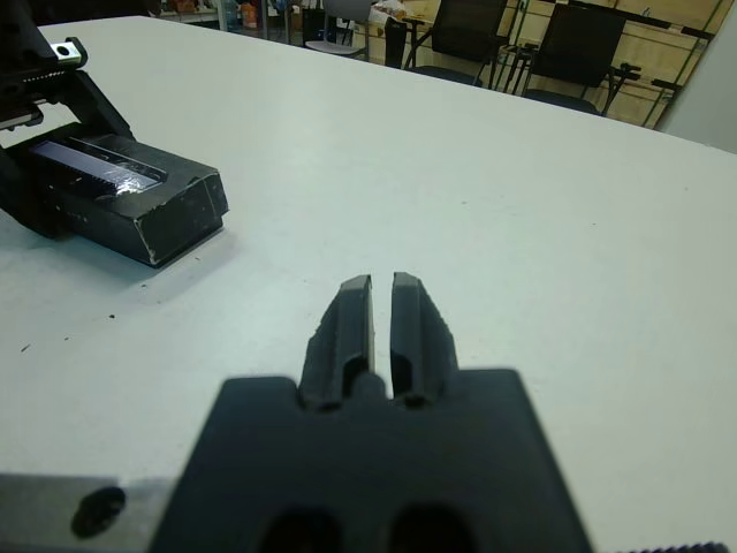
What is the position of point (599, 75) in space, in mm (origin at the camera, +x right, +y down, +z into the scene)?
(1453, -1459, 2235)

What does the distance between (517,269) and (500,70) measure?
2.914m

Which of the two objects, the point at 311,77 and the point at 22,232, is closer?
the point at 22,232

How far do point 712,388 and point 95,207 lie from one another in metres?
0.310

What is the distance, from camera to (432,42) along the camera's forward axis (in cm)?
242.0

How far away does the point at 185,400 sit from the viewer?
12.6cm

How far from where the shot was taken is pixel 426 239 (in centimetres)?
22.3

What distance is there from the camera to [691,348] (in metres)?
0.178

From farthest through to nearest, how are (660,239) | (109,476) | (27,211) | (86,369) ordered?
1. (660,239)
2. (27,211)
3. (86,369)
4. (109,476)

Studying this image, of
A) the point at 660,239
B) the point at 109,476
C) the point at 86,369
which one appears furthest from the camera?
the point at 660,239

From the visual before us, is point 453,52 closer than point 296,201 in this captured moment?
No

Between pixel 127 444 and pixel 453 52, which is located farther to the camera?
pixel 453 52

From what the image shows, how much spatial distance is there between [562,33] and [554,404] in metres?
2.891

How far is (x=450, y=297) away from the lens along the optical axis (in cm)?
18.4

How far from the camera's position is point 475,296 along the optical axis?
18.8 centimetres

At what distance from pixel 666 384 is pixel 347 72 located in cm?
55.9

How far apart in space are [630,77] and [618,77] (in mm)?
71

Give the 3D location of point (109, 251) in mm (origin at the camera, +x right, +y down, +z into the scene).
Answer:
(-143, -23, 179)

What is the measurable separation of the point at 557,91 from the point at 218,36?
8.645 feet

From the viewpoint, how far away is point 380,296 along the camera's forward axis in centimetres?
17.6

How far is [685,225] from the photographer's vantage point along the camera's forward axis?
0.283 m

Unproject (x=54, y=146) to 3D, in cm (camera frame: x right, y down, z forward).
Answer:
(-18.1, -8.3, 18.4)

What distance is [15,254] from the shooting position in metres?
0.169
